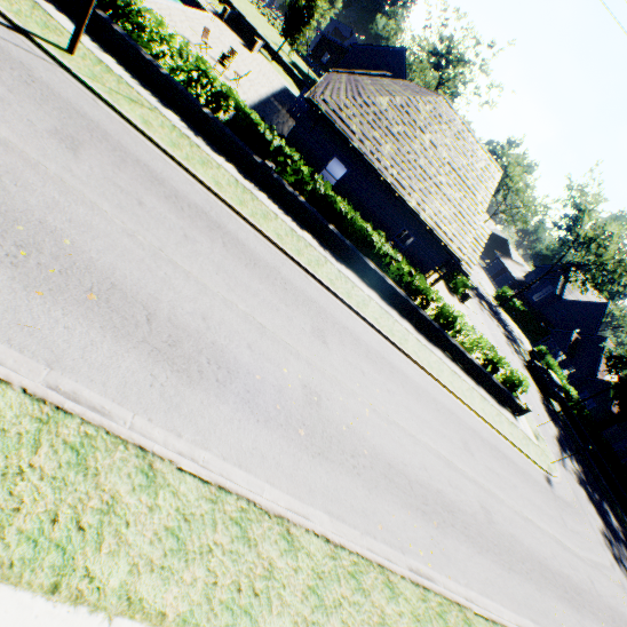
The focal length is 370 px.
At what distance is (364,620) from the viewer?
619 cm

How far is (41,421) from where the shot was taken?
4.77 m

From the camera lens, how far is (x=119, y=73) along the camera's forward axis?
41.4 feet

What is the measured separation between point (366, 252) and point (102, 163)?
445 inches

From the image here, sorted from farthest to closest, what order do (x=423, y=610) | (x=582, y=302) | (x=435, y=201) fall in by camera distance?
(x=582, y=302), (x=435, y=201), (x=423, y=610)

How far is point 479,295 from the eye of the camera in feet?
147

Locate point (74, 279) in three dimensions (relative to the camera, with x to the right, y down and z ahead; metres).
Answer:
(-4.24, -0.59, 6.60)

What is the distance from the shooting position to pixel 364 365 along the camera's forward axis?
12.3m

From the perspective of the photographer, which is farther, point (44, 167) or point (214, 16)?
point (214, 16)

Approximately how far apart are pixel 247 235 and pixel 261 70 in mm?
26751

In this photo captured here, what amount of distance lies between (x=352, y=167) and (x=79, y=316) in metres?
14.7

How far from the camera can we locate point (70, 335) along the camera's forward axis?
5.90m

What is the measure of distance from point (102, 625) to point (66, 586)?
1.93 ft

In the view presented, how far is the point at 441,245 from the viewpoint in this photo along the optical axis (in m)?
19.1

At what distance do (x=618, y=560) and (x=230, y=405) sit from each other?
24.7m

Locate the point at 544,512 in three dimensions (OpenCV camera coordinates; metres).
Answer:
(10.27, 8.84, 15.76)

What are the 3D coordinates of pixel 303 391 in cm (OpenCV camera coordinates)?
(-23, 199, 914)

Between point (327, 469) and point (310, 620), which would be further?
point (327, 469)

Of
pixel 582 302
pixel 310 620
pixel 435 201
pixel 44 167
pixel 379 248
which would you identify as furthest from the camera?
pixel 582 302

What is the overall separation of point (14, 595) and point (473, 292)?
4456cm

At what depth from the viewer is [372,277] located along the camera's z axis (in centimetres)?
1750

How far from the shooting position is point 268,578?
5.50 meters

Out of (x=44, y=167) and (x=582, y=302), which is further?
(x=582, y=302)
